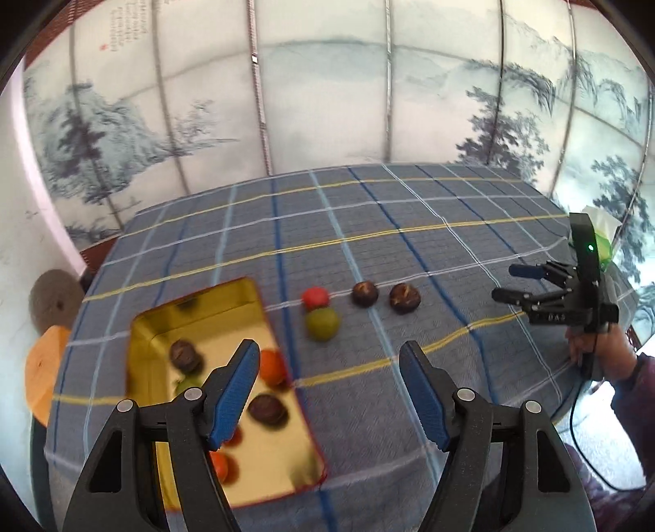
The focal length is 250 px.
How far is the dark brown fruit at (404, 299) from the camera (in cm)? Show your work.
Real size ≈ 3.7 cm
Endpoints: (399, 283), (409, 312)
Apparent size = √((409 − 399)² + (312 − 283)²) = 31 px
Depth = focal length × real size / apparent size = 250 × 3.7 / 31 = 29.8 cm
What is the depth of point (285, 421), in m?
0.21
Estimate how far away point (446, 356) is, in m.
0.26
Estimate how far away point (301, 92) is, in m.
0.73
